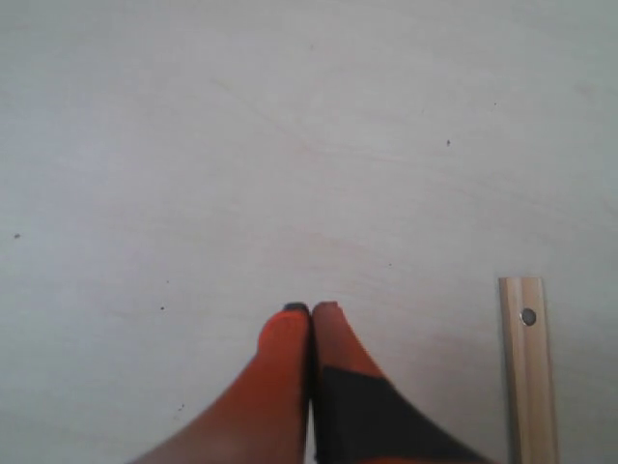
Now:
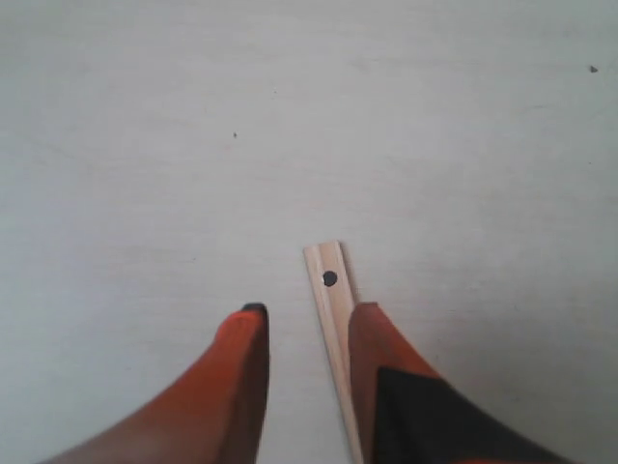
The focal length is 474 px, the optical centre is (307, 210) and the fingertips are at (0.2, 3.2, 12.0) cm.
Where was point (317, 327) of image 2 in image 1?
[502, 364]
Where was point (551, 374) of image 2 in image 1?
out of view
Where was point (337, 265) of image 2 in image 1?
[537, 304]
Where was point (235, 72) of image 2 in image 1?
[455, 76]
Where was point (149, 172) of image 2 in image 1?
[357, 165]
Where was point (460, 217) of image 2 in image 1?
out of view
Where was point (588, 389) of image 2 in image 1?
out of view
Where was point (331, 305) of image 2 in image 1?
[525, 346]
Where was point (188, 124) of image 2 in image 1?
[402, 122]
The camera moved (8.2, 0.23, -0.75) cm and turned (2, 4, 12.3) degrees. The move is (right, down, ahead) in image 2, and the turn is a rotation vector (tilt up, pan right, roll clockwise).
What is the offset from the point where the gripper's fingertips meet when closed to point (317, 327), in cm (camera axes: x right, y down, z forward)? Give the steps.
Match in image 1: (502, 364)
Lens distortion: small
With the camera's turn undone = (502, 364) rotated by (-2, -4, -12.3) degrees = (496, 337)
Shift in x = 496 − 317 = 179 px
Pixels from centre = 496 − 307 = 189 px
Depth = (focal length × move right − pixels from centre × move ahead) / shift = (474 × 8.2 − 189 × (-0.75)) / 179 = (3886.8 − (-141.75)) / 179 = 4028.55 / 179 = 22.5 cm
Right of the camera = (x − centre x) × depth / focal length = (317 − 307) × 22.5 / 474 = 0.5 cm
Down from the camera = (y − centre y) × depth / focal length = (327 − 210) × 22.5 / 474 = 5.6 cm
From the fingertips = (right, down, depth) − fingertips = (0.5, 5.6, 22.5) − (0.2, 3.2, 12.0) = (0.3, 2.4, 10.5) cm
Would the fingertips close on that exact spot? no
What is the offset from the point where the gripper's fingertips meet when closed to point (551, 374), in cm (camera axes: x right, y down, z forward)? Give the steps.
Match in image 1: out of view, so can't triangulate
Estimated depth ≈ 24.5 cm
Right of the camera = (x − centre x) × depth / focal length = (551 − 307) × 24.5 / 474 = 12.6 cm
Down from the camera = (y − centre y) × depth / focal length = (374 − 210) × 24.5 / 474 = 8.5 cm
From the fingertips = (right, down, depth) − fingertips = (12.6, 8.5, 24.5) − (0.2, 3.2, 12.0) = (12.4, 5.3, 12.5) cm
Would the fingertips close on that exact spot? no
